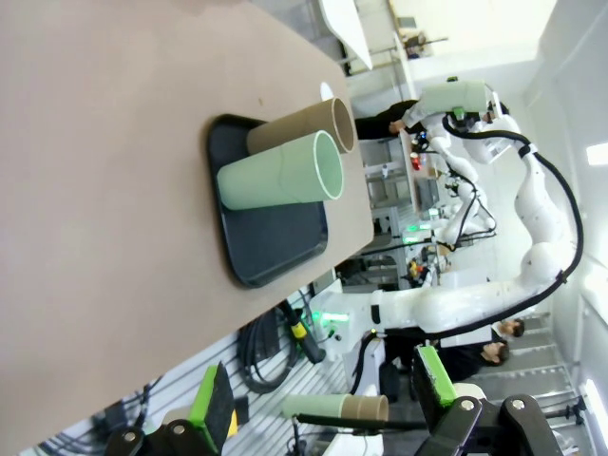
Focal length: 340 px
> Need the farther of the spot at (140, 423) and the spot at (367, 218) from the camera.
The spot at (367, 218) is farther.
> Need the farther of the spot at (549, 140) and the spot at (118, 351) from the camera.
The spot at (549, 140) is farther.
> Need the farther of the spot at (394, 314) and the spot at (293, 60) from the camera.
The spot at (394, 314) is farther.
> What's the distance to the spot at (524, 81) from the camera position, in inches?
Close to 141.6 in.
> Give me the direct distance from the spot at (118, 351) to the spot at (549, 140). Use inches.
Straight line: 191.4 in.
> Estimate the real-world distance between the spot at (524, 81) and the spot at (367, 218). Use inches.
Approximately 165.1 in.
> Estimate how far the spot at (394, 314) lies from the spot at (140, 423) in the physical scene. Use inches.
My estimate is 27.5 in.
